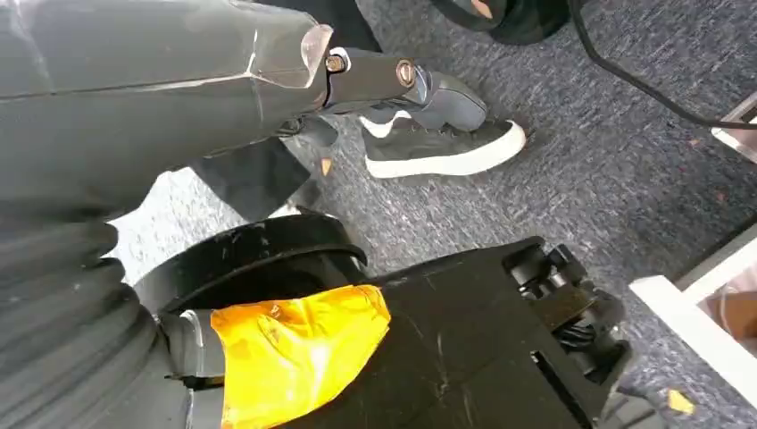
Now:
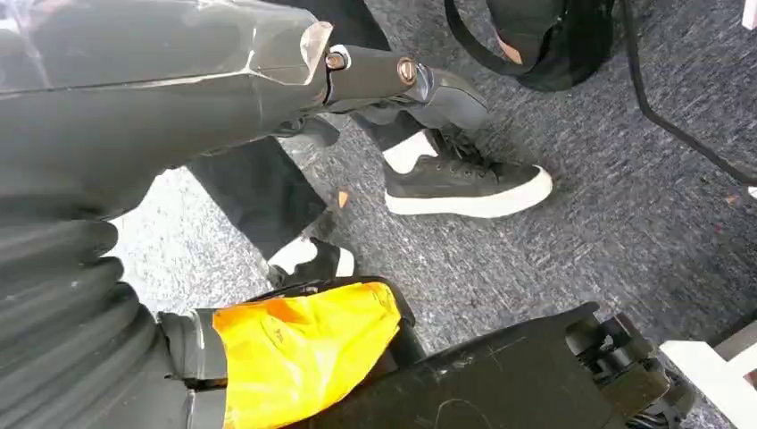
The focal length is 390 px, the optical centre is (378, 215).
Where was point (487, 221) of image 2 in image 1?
[466, 178]
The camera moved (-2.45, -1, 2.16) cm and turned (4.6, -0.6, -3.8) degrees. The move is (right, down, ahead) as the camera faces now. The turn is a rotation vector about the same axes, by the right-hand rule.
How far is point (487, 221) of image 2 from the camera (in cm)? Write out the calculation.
Match in image 1: (466, 178)
Lens distortion: small
Corrected for the turn = (466, 178) rotated by (-4.6, 0.6, 3.8) degrees = (471, 215)
Disparity in x = 471 - 487 = -16 px
Pixels from centre = 471 - 378 = 93 px
Depth = (focal length · move right - pixels from centre · move ahead) / disparity = (390 · (-2.45) - 93 · 2.16) / (-16) = (-955.5 - 200.88) / (-16) = -1156.38 / (-16) = 72.3 cm
